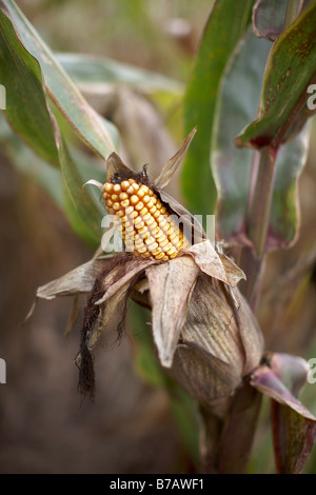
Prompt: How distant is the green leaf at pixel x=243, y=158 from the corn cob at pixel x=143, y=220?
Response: 201 millimeters

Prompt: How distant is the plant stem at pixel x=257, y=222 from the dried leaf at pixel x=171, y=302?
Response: 164 millimeters

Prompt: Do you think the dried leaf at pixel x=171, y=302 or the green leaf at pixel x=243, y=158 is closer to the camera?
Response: the dried leaf

